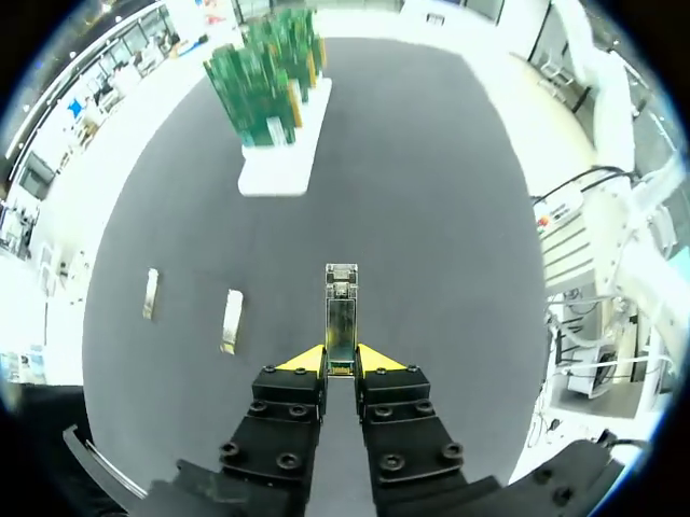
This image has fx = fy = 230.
Would the slim silver optical module at (342, 312) be farther from the viewpoint than the spot at (326, 228)? Return JSON.

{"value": false}

How far from the camera would you say the spot at (453, 112) is (m)? Return JSON.

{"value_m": 0.28}

Please report the distance between the lens and the spot at (447, 83). (Unit: m) Return JSON.

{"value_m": 0.31}

By what amount is the spot at (431, 94) deeper than the spot at (252, 133) (m)? Return JSON.

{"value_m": 0.11}

What's the distance to the spot at (317, 282) from the camera position (m)? Return JSON.

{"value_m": 0.20}

